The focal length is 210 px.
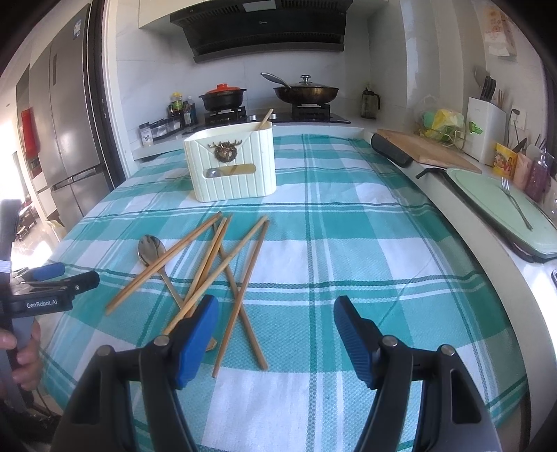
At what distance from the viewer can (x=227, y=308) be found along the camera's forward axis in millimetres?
207

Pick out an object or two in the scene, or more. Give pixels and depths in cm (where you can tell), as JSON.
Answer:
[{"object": "black pot", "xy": [223, 97], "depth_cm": 84.6}, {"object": "knife block", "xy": [486, 130]}, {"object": "holder", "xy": [232, 167], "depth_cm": 35.2}, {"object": "fridge", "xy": [66, 146]}, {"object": "cutting board", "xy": [428, 150], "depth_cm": 40.1}, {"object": "fork", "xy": [515, 205]}]

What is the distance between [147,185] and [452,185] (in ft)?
2.347

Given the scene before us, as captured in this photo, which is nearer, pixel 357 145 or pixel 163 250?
pixel 163 250

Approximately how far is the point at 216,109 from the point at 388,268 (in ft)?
3.464

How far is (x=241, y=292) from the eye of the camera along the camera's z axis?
0.213 m

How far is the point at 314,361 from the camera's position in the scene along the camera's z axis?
15.8 cm

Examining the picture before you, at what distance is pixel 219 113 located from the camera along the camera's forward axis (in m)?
0.940

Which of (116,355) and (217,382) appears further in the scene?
(217,382)

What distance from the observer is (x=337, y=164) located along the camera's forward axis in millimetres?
498

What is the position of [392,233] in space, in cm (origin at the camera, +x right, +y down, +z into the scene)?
(17.2, -1.1, 28.0)

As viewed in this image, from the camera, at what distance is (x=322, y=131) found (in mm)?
716

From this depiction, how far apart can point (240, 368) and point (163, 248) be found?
0.200 metres

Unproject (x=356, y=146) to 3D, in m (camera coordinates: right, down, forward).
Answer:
(0.281, -0.327, 0.654)

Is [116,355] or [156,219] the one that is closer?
[116,355]

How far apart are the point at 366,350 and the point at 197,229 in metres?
0.291

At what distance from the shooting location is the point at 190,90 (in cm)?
106.1

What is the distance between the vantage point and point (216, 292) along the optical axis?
22.4cm
